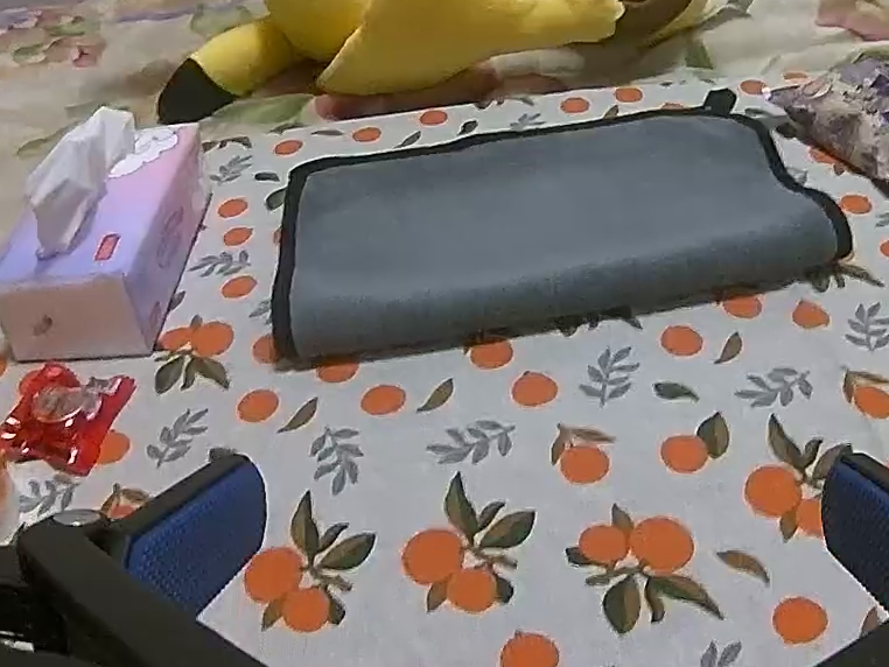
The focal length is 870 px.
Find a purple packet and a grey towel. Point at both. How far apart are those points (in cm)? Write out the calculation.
Purple packet: pixel (880, 125), depth: about 53.3 cm
Grey towel: pixel (553, 230), depth: about 47.4 cm
Difference across the image: about 22.4 cm
Depth difference = 53.3 - 47.4 = 5.9 cm
Total distance = sqrt(difference across the image^2 + depth difference^2) = sqrt(22.4^2 + 5.9^2) = 23.2 cm
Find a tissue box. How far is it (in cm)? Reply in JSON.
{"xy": [104, 247], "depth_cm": 40.5}
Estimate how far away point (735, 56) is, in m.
0.73
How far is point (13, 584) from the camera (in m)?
0.08
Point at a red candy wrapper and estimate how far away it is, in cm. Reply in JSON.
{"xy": [65, 411], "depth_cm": 37.3}
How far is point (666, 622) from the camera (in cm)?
29.9
